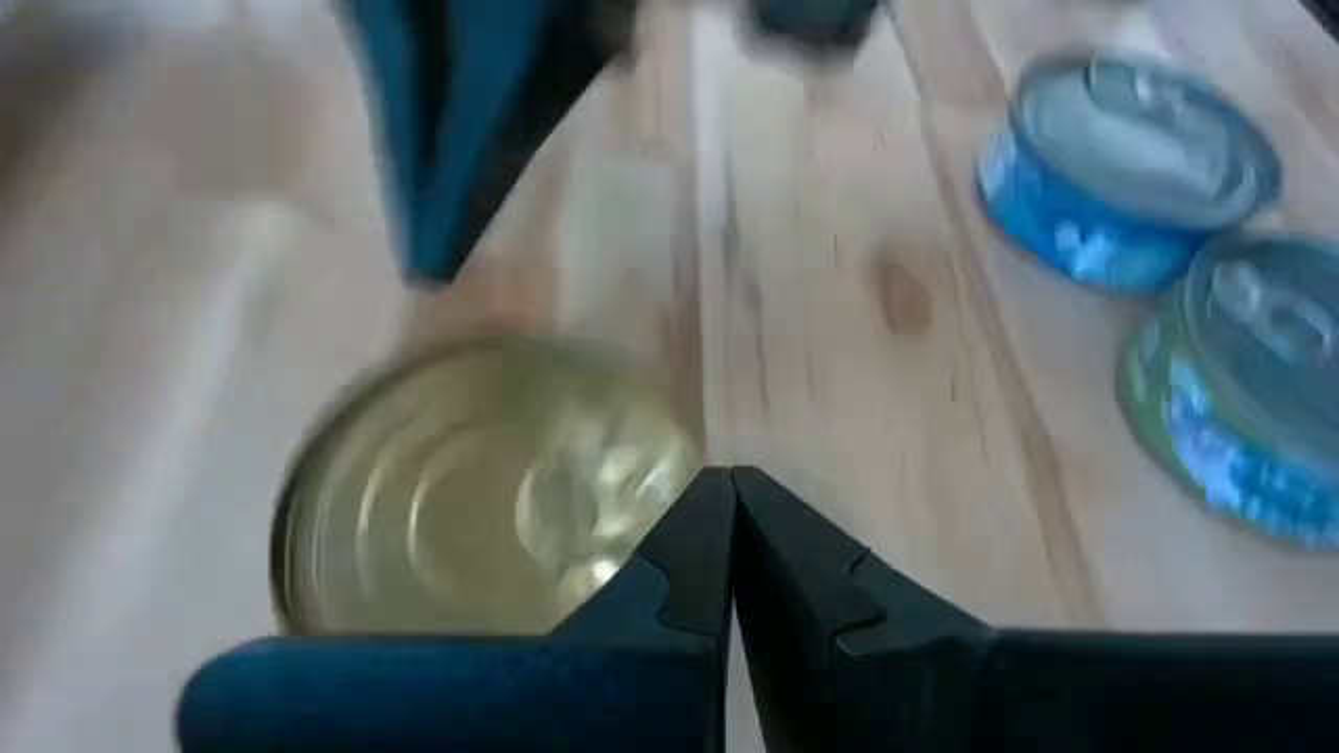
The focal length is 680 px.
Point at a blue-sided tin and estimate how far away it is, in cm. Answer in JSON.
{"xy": [1132, 168], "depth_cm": 21.4}
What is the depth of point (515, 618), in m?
0.146
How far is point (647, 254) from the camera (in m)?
0.215
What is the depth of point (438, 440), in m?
0.162
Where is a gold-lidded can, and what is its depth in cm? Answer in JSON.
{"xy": [490, 473], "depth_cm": 16.0}
